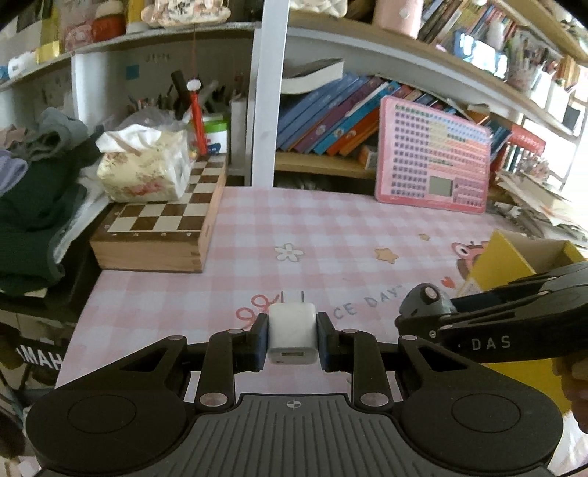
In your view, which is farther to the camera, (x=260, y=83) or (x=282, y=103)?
(x=282, y=103)

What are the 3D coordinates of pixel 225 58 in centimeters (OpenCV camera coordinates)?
(-16.7, -46.5, 52.0)

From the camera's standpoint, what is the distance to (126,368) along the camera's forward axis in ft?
0.22

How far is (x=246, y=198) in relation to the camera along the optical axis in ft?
1.43

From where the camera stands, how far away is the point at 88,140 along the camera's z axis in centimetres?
31.8

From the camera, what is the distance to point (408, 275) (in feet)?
1.09

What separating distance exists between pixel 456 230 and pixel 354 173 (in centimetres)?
22.2

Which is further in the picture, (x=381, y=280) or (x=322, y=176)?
(x=322, y=176)

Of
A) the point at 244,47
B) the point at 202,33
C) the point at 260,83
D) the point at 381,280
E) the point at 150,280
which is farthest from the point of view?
the point at 244,47

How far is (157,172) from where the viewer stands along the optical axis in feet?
0.89

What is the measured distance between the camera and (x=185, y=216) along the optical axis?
296 millimetres

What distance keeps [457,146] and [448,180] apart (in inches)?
3.13

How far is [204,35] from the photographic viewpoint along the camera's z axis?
430mm

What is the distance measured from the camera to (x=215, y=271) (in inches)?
11.84

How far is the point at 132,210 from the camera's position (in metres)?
0.30

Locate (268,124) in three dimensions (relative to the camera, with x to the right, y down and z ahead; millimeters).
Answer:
(-44, -205, 404)

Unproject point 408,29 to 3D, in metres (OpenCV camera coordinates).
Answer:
(0.186, -0.370, 0.312)

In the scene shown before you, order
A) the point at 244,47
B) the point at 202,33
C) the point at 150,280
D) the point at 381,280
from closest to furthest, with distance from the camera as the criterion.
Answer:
the point at 150,280, the point at 381,280, the point at 202,33, the point at 244,47

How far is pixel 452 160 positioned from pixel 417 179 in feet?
0.34

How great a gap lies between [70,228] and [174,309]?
18.2 centimetres

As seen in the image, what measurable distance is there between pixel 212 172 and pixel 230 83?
0.32 meters

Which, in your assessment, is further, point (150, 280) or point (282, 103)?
point (282, 103)

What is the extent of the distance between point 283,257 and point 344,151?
302mm
